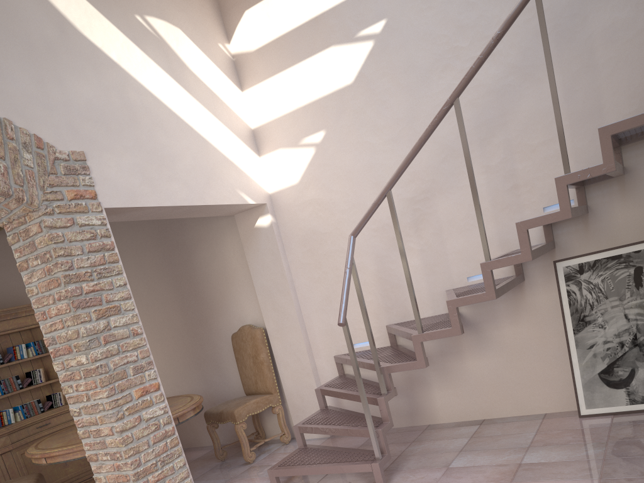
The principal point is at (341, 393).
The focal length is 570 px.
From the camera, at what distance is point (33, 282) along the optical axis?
3433 mm

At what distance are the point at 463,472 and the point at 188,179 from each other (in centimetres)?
294

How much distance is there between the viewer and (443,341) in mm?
4795

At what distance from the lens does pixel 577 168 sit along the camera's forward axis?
396 cm

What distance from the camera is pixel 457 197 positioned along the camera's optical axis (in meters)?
4.39

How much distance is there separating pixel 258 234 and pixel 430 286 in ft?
5.51

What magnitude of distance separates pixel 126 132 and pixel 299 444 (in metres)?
2.57

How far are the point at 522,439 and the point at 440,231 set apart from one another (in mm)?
1750

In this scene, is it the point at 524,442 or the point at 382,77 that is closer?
the point at 524,442

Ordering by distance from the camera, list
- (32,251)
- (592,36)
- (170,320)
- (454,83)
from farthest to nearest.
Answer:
(170,320) > (454,83) > (592,36) > (32,251)

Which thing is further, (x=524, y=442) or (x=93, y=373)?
(x=524, y=442)

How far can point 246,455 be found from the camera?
17.3 feet

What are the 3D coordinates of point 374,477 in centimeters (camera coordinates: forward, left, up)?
(385, -22, -57)

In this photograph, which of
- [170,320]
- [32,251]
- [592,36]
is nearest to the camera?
[32,251]

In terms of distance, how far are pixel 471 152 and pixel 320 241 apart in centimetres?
148

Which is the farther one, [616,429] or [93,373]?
[616,429]

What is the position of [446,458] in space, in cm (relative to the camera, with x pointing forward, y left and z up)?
(415, -77, -47)

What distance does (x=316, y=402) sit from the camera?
18.0ft

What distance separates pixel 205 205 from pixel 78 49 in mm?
1243

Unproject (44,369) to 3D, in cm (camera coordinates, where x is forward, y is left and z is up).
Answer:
(615, 320, 26)

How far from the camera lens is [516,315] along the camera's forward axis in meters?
4.45

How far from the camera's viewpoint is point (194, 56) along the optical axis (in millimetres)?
4492

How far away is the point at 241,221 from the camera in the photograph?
17.3ft
